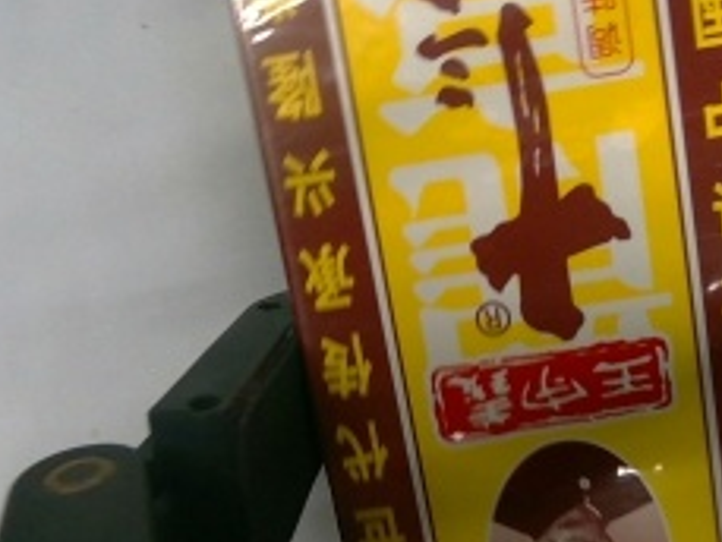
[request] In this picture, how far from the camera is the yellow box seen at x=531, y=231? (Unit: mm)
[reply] Approximately 70 mm.
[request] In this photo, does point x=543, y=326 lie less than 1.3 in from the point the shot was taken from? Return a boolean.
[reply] False
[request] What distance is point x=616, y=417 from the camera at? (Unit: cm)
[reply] Approximately 7 cm.
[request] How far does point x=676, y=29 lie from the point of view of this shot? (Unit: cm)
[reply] Approximately 6 cm.
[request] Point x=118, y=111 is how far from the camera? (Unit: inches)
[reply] Approximately 4 in.
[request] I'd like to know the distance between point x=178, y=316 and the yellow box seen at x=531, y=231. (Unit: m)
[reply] Approximately 0.07 m.
